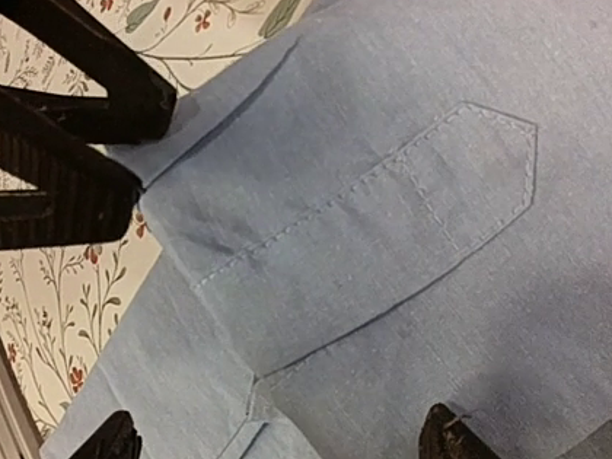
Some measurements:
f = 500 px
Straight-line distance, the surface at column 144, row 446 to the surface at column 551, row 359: 18 centimeters.
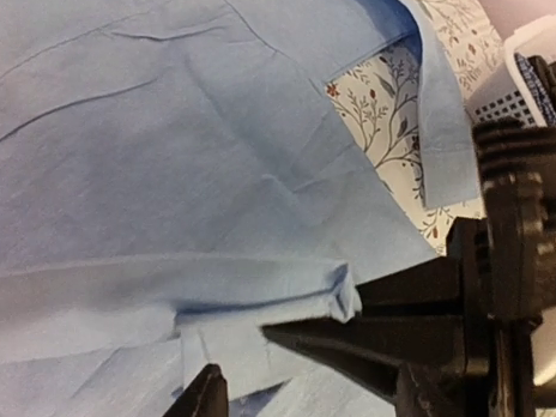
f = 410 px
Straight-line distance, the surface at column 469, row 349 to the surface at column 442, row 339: 1 centimeter.
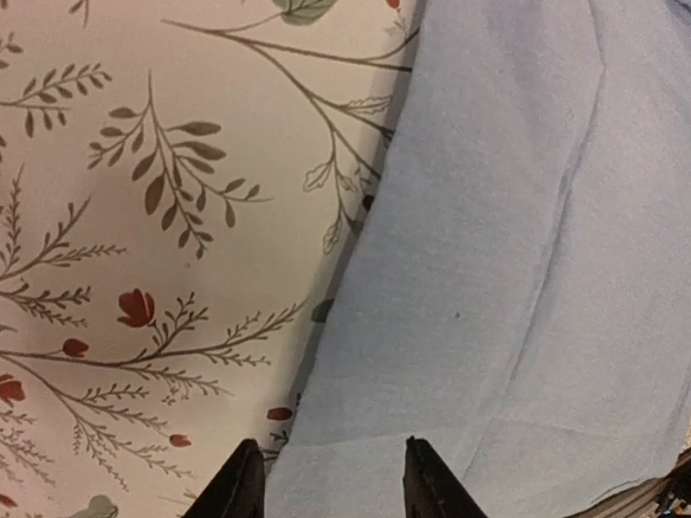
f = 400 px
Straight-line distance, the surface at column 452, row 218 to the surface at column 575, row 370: 12 centimeters.
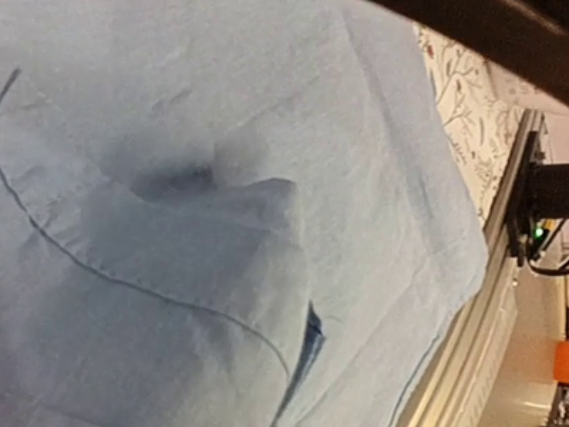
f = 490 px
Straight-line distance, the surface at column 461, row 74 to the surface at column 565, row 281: 63 centimeters.
